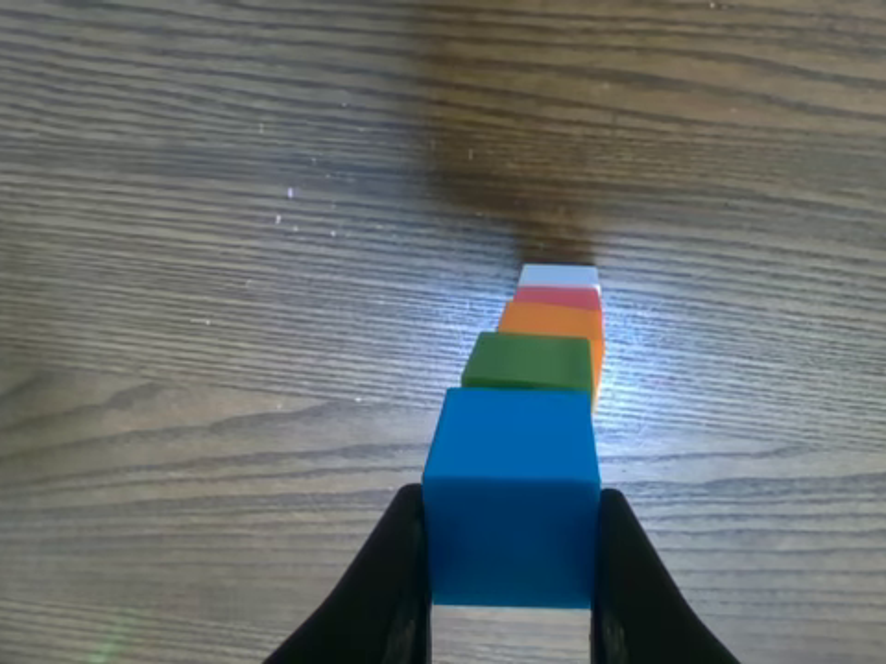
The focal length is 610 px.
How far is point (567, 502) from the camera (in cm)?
8.5
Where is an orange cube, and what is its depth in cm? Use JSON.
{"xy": [539, 320], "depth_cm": 14.7}
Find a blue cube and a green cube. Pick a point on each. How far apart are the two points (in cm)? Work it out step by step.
Blue cube: at (510, 473), depth ≈ 8.5 cm
Green cube: at (519, 360), depth ≈ 11.7 cm
Difference in the image plane ≈ 1.5 cm
Depth difference = 11.7 - 8.5 = 3.2 cm
Total distance = √(difference in the image plane² + depth difference²) = √(1.5² + 3.2²) = 3.5 cm
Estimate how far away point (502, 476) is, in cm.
8.5
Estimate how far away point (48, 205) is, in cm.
22.1
